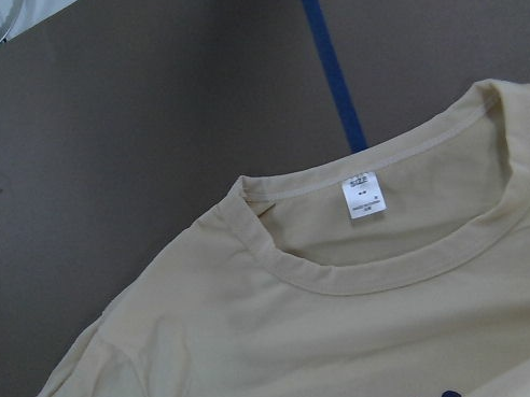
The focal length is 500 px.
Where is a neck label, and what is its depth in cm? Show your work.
Location: (362, 193)
Opposite edges: (357, 174), (369, 214)
Apparent size = √((369 - 357)² + (214 - 174)²) = 42 px
Real size ≈ 2.6 cm
Distance from the camera = focal length × real size / apparent size = 500 × 2.6 / 42 = 31.0 cm
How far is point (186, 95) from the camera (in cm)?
34.8
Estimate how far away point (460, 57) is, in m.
0.289
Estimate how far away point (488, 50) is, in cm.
28.4
